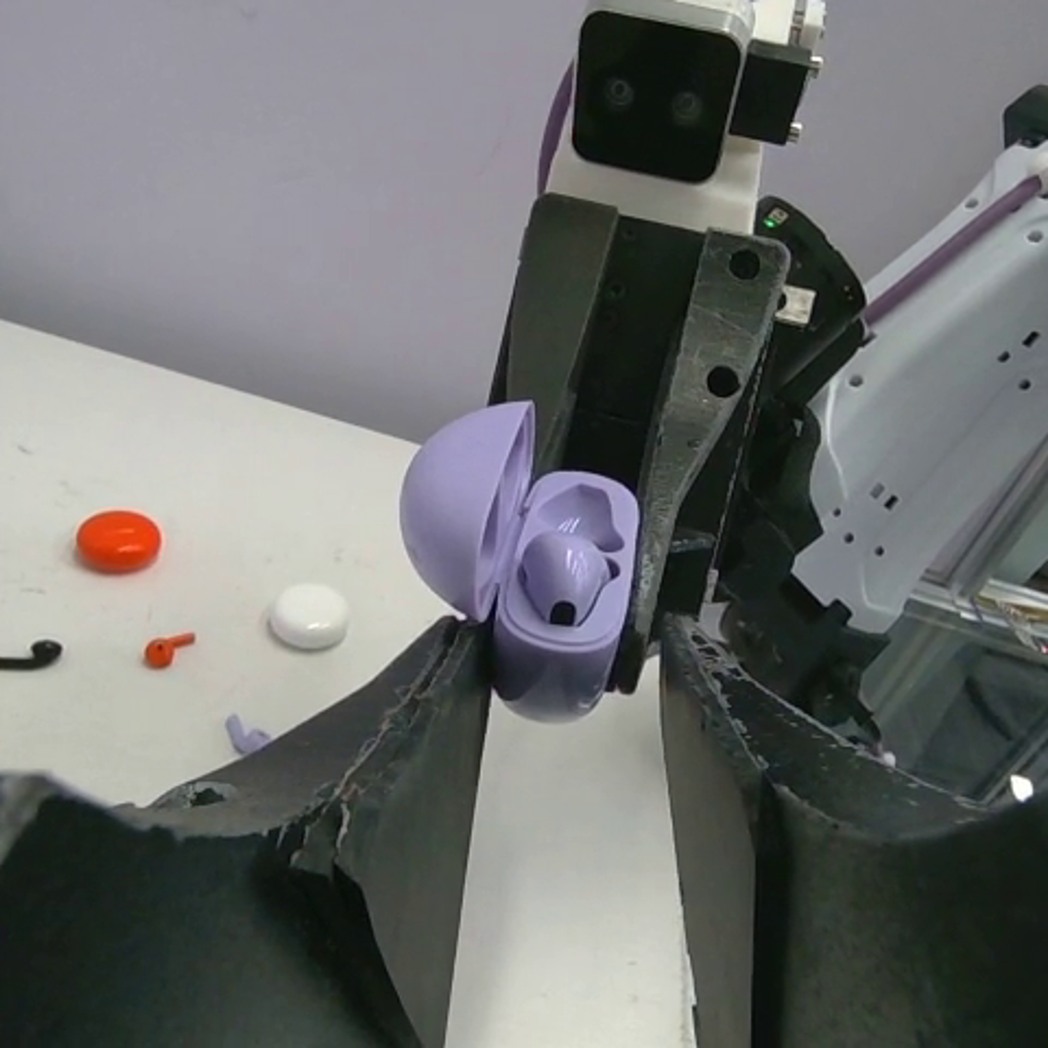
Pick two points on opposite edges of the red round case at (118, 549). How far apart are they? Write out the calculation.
Real span ≈ 4.4 cm
Edges: (118, 509), (118, 575)
Apparent span = 575 - 509 = 66 px
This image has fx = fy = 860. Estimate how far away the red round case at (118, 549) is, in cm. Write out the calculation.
Distance = focal length * real span / apparent span = 860 * 4.4 / 66 = 57.3 cm
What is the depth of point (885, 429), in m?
0.39
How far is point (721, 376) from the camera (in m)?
0.20
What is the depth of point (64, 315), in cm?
77.9
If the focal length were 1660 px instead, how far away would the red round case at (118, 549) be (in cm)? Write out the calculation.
Distance = focal length * real span / apparent span = 1660 * 4.4 / 66 = 110.7 cm
